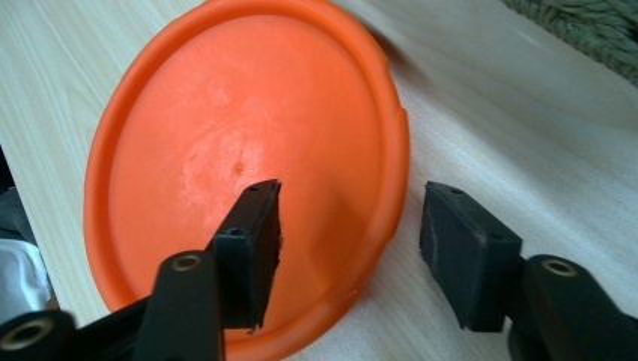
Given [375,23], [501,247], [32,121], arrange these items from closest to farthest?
[501,247] → [375,23] → [32,121]

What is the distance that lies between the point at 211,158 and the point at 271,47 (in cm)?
5.6

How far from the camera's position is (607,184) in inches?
3.86

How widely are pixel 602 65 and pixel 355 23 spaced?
8.0 cm

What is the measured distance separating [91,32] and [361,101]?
0.202 meters

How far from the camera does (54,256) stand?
0.616 feet

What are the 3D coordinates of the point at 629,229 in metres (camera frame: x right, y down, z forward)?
(0.091, 0.014, 0.095)

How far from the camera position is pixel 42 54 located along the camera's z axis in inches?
9.07

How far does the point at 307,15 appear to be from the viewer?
12.6 cm

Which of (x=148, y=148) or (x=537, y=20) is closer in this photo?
(x=537, y=20)

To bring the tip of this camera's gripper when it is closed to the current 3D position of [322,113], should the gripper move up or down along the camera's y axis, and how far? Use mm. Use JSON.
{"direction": "up", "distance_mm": 33}

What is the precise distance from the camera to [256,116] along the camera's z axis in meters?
0.142

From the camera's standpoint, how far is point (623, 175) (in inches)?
3.82

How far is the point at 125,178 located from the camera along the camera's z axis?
163 millimetres

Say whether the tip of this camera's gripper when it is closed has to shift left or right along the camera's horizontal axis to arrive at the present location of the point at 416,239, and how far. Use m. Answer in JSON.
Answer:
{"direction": "right", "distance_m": 0.026}

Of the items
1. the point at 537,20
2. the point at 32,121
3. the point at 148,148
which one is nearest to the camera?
the point at 537,20

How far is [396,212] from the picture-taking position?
98 millimetres

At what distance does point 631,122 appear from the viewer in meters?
0.098

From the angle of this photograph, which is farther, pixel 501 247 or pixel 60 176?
pixel 60 176

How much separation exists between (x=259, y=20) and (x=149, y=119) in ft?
0.245

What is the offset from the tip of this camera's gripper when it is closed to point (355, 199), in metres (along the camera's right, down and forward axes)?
(0.005, 0.000, 0.006)

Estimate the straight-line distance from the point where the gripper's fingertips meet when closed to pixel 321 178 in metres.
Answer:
0.018

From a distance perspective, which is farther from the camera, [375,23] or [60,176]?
[60,176]

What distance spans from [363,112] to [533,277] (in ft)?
0.250

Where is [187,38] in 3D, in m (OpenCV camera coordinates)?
(-0.064, -0.069, 0.159)

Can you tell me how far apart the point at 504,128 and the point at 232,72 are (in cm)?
11.4

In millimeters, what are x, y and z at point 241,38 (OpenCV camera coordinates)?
(-35, -64, 148)
